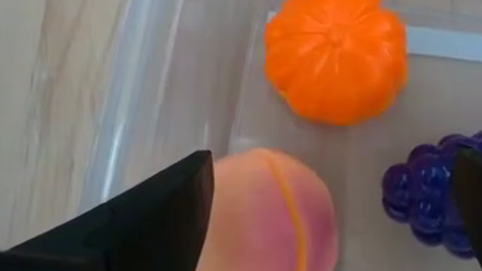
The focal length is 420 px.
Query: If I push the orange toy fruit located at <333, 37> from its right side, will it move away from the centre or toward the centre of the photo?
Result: Toward the centre
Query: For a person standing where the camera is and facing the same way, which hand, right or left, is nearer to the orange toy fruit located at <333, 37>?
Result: Right
